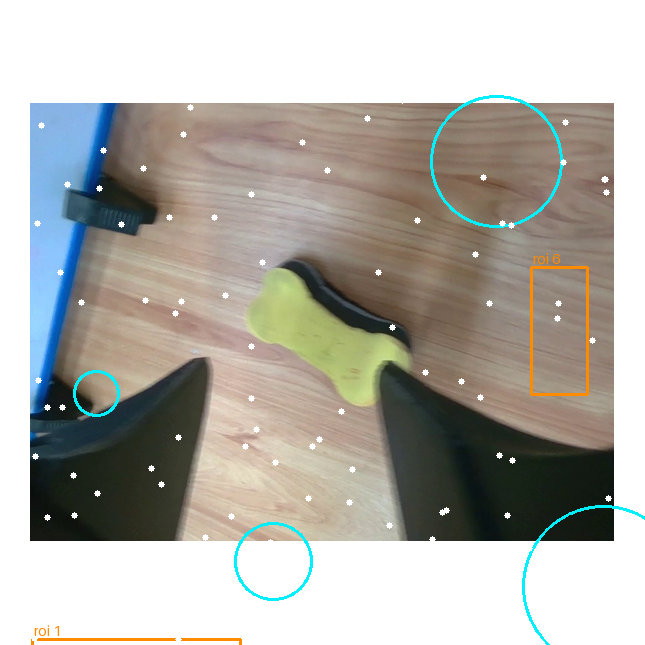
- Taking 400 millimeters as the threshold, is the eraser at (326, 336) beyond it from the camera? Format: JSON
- {"estimate": false}
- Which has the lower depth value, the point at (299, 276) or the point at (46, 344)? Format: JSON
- {"estimate": "point at (299, 276)"}
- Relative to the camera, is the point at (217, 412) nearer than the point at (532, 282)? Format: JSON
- {"estimate": false}
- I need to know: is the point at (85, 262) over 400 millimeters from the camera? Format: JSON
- {"estimate": false}
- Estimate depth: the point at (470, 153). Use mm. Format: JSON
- {"estimate_mm": 148}
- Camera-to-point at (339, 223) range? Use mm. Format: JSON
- {"estimate_mm": 169}
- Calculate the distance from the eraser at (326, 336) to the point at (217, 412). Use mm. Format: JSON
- {"estimate_mm": 103}
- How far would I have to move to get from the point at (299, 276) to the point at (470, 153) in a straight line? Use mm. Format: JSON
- {"estimate_mm": 79}
